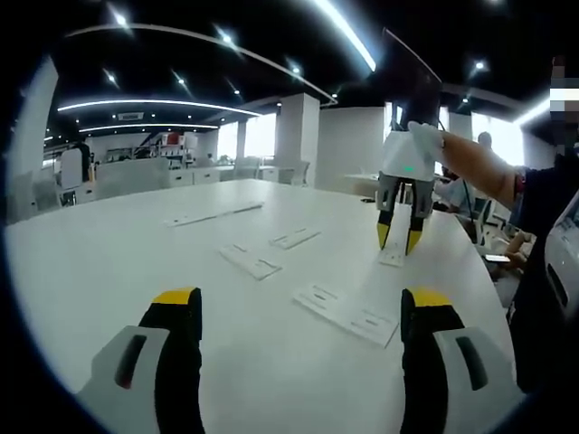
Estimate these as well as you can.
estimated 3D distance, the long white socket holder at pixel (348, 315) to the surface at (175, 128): 718 cm
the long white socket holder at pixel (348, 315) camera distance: 17 cm
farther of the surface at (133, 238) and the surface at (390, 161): The surface at (133, 238)
